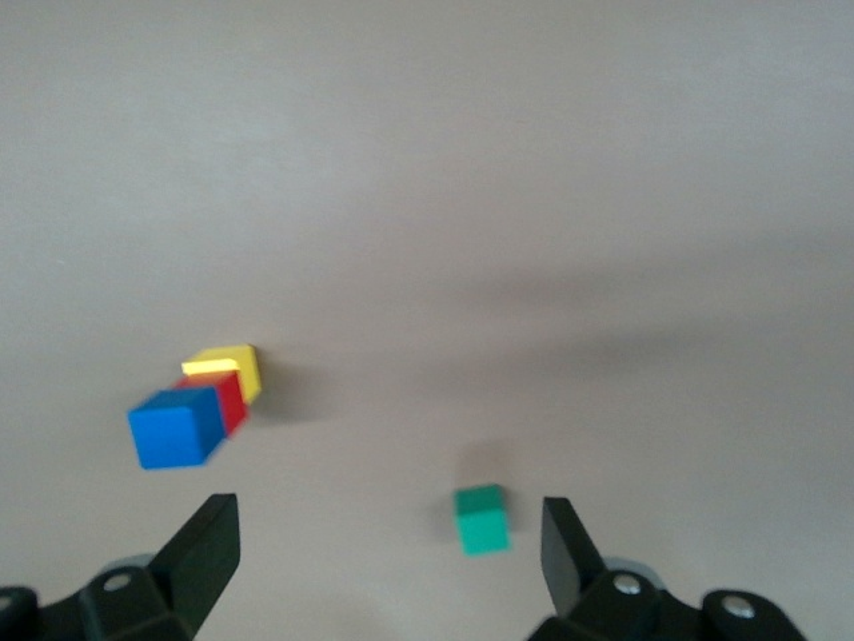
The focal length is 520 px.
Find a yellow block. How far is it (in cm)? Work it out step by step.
Location: (235, 357)
Edge pixels: (201, 351), (260, 380)
Size in the image = √((260 − 201)² + (380 − 351)²) = 66 px
Physical size ≈ 6.3 cm
Distance = focal length × physical size / size in the image = 520 × 6.3 / 66 = 49.6 cm
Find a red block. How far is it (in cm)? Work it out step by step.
Location: (232, 407)
Edge pixels: (199, 374), (247, 417)
Size in the image = √((247 − 199)² + (417 − 374)²) = 64 px
Physical size ≈ 5.8 cm
Distance = focal length × physical size / size in the image = 520 × 5.8 / 64 = 47.1 cm
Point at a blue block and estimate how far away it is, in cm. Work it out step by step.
Location: (176, 428)
Edge pixels: (173, 389), (180, 466)
Size in the image = √((180 − 173)² + (466 − 389)²) = 77 px
Physical size ≈ 6.3 cm
Distance = focal length × physical size / size in the image = 520 × 6.3 / 77 = 42.5 cm
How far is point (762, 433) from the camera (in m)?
0.549
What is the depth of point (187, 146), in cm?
47.8
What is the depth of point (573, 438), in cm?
55.2
